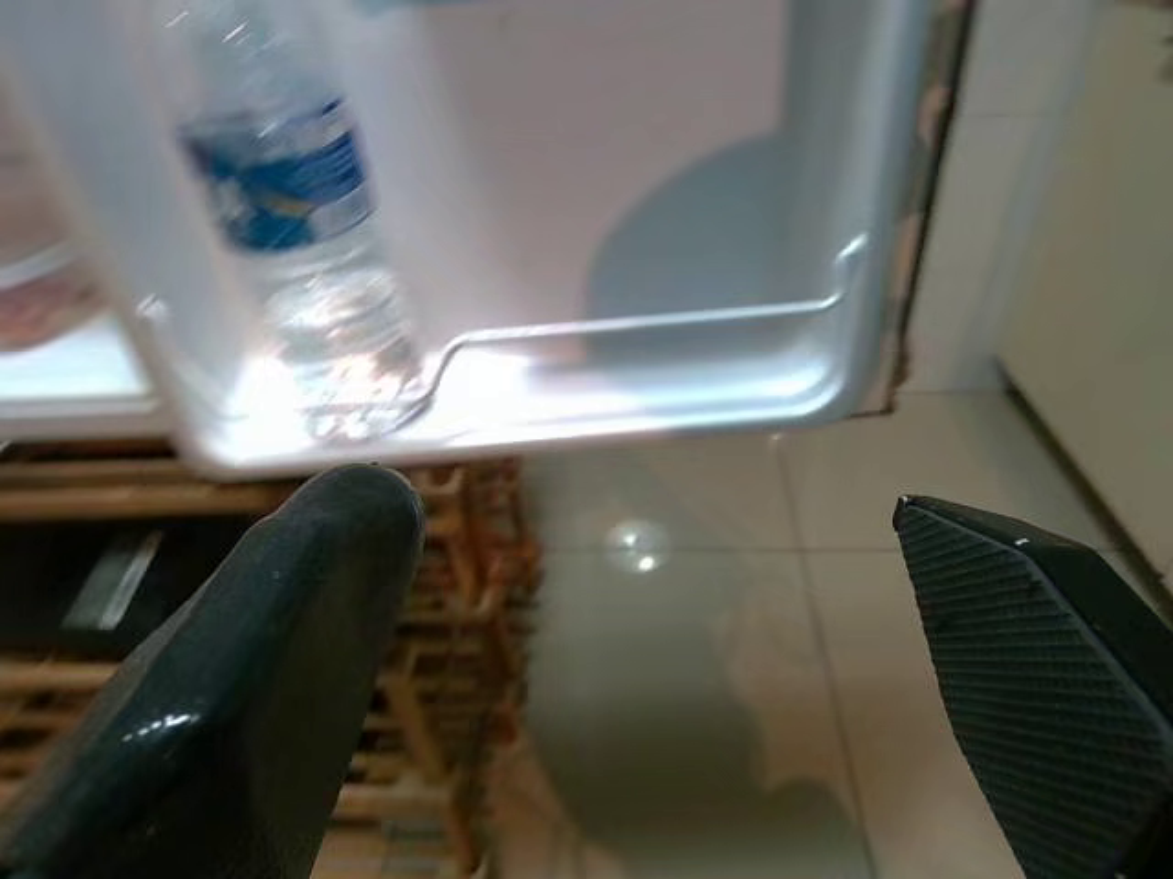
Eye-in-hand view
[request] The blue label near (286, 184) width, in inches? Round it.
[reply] Around 2 inches across.
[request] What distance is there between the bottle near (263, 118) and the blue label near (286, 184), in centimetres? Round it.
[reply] It's about 2 centimetres.
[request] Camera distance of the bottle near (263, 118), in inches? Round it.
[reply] Roughly 10 inches from the viewpoint.
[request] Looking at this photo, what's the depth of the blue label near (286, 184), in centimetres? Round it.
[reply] Approximately 26 centimetres.
